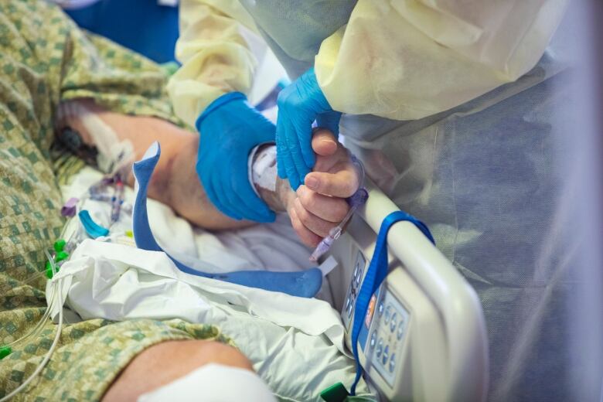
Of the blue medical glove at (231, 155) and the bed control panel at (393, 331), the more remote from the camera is the blue medical glove.
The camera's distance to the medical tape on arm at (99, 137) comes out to 1.33 m.
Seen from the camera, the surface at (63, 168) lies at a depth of 1.32 m.
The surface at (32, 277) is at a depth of 1.07 m.
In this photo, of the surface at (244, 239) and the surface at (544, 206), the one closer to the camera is the surface at (544, 206).
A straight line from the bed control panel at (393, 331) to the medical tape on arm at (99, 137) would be 0.61 m long.
